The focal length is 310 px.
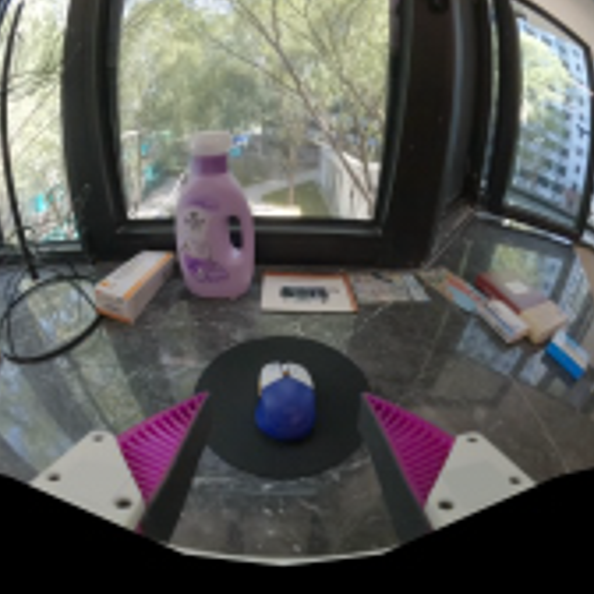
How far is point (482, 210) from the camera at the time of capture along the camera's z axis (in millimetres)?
1070

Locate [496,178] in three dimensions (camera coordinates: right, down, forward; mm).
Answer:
(821, -469, 994)

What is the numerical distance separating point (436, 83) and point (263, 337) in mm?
523

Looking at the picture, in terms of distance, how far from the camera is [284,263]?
2.030 feet

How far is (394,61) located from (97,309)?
0.68 m

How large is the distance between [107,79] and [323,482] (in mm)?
707

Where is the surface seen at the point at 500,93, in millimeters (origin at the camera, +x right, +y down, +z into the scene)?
(825, -790, 804)

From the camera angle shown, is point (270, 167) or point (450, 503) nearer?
point (450, 503)

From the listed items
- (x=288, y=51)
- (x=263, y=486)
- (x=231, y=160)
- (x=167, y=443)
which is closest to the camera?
(x=167, y=443)

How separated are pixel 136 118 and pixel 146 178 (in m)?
0.13

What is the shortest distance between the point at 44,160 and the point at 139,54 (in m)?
0.33

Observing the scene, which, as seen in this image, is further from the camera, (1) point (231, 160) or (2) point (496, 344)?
(1) point (231, 160)

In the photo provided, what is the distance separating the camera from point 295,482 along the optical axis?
0.27 meters

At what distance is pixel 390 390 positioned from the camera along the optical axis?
37.6 cm

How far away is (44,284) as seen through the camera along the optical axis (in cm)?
51.0

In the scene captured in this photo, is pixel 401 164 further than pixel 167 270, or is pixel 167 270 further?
pixel 167 270

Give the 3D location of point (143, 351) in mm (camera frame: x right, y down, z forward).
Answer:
(-219, 80, 400)

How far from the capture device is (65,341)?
391 millimetres

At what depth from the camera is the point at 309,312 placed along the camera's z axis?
50.5 centimetres

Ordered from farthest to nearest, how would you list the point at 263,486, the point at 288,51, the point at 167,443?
the point at 288,51 > the point at 263,486 > the point at 167,443

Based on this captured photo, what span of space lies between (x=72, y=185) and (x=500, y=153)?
1.40 m

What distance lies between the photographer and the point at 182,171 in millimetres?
547

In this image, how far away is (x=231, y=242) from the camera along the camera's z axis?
0.50 m
